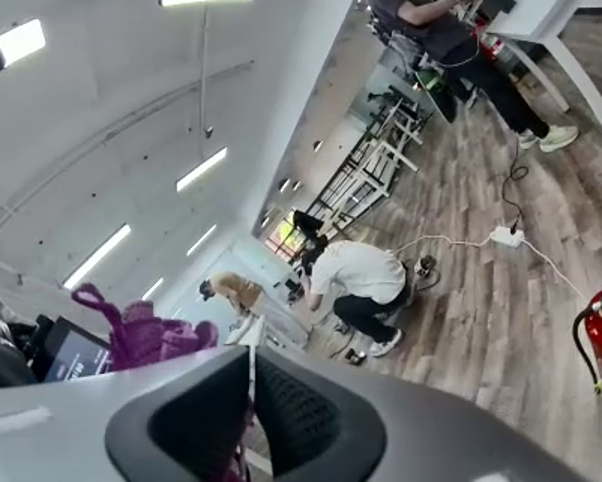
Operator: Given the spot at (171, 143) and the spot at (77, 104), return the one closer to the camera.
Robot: spot at (77, 104)
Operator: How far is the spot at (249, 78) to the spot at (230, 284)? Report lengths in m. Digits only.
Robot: 3.77
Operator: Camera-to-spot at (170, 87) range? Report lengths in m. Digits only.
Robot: 2.36
